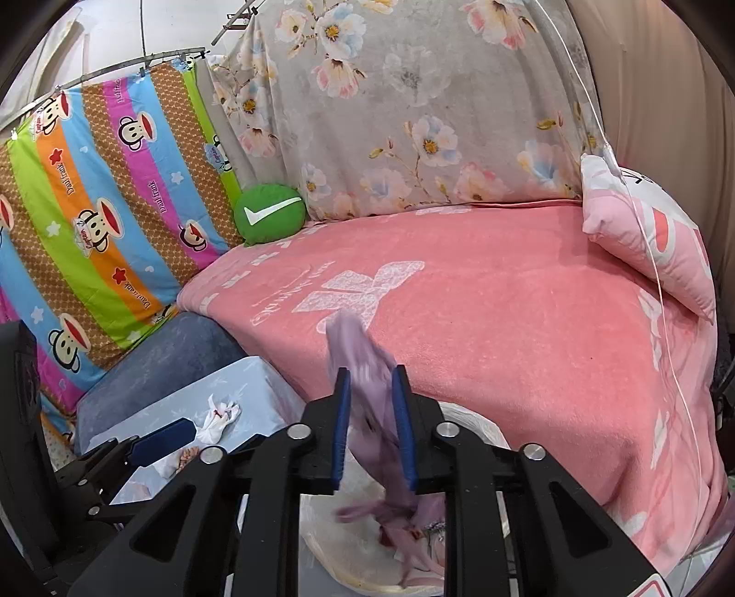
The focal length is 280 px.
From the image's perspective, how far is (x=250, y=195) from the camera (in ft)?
4.00

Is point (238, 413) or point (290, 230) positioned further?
point (290, 230)

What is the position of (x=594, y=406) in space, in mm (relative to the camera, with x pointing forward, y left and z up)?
(236, -259, -113)

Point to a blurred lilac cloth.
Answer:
[363, 358]

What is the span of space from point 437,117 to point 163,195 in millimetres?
1083

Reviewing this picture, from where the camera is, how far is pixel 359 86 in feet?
2.40

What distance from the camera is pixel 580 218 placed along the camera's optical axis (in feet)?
1.86

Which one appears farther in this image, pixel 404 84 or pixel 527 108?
pixel 404 84

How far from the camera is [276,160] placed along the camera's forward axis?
1152 mm

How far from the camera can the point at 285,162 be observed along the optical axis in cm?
113.8

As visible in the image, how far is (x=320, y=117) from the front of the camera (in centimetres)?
88.1

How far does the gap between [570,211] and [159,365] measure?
1.33 meters

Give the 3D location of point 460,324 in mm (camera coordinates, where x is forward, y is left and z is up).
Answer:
(427, -141, -25)

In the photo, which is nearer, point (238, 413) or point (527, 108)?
point (238, 413)

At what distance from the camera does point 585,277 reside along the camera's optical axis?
39.9cm

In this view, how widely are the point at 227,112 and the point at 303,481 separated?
146.1 cm

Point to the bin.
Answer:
(478, 427)

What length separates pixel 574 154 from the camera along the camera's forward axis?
1.701 feet

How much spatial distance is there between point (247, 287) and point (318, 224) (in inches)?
22.76
